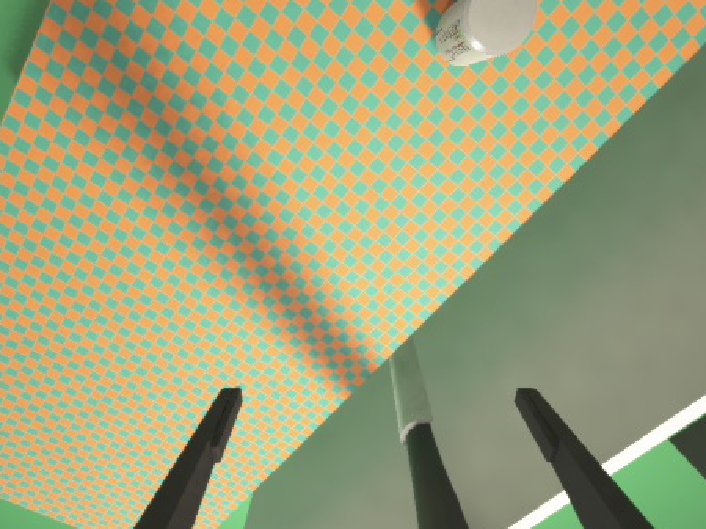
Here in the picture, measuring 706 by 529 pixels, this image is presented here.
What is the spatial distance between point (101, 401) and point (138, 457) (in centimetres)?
14.6

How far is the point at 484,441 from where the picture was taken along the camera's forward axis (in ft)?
1.76

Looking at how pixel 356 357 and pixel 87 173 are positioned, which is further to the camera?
pixel 356 357

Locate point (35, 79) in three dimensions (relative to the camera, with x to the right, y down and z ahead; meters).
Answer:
(-0.387, -0.227, 0.438)

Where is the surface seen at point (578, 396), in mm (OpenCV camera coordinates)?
(284, 165, 457)

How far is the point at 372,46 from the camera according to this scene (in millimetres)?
421

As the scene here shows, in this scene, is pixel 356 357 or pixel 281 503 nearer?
pixel 356 357

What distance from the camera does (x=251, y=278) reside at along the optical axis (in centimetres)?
55.2

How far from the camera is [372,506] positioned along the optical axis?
65.3cm

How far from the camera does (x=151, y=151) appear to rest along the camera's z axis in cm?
47.4

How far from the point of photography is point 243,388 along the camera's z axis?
2.109 ft

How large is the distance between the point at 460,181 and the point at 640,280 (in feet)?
0.89

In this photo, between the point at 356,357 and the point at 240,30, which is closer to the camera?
the point at 240,30

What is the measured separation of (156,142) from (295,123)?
18.5 centimetres

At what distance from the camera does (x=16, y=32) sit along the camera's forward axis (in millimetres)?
1062

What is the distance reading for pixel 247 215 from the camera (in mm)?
511

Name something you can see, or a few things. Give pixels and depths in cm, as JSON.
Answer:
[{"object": "can", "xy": [488, 19], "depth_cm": 30.8}]

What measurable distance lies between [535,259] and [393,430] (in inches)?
16.91
